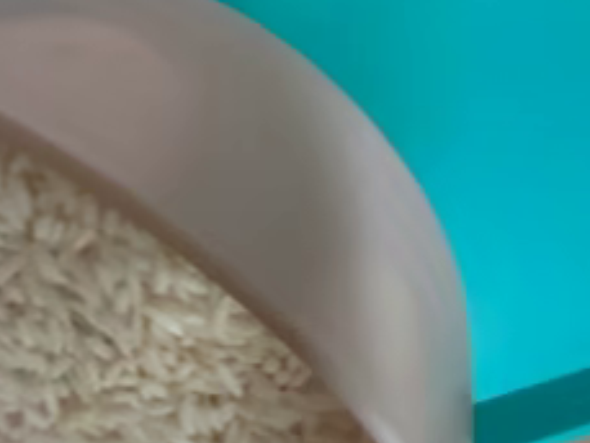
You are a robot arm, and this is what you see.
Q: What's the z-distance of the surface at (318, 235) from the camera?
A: Approx. 79 millimeters
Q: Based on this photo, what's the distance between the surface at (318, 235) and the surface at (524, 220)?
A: Approx. 175 millimeters
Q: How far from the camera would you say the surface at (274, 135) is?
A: Approx. 87 millimeters
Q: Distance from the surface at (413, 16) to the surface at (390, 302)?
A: Approx. 148 millimeters
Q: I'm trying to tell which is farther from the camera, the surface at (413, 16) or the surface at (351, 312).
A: The surface at (413, 16)
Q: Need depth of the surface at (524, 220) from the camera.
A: Approx. 242 millimeters
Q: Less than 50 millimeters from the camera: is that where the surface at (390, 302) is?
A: No
